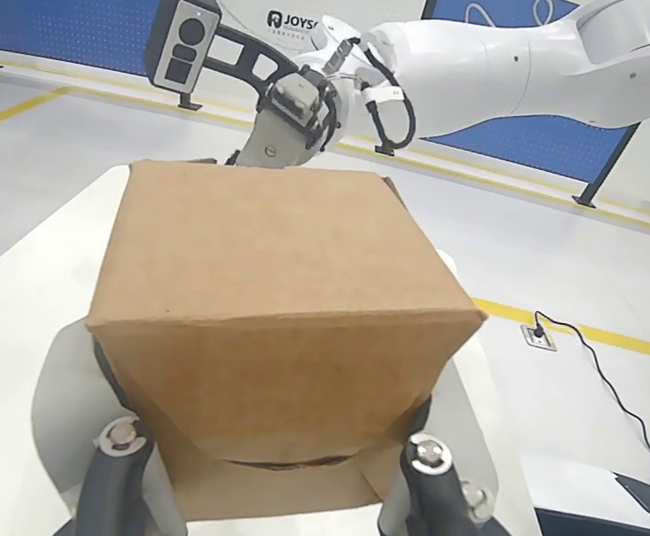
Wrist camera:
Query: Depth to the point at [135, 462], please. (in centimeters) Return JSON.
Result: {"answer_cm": 7.5}
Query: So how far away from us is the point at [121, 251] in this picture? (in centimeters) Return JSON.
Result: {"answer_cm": 8.9}
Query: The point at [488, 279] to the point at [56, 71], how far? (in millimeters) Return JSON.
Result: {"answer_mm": 3199}
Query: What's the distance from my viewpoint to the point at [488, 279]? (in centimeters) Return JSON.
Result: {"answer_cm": 205.8}
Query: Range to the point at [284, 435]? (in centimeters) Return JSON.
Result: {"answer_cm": 9.9}
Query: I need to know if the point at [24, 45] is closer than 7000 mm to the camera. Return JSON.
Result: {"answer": true}
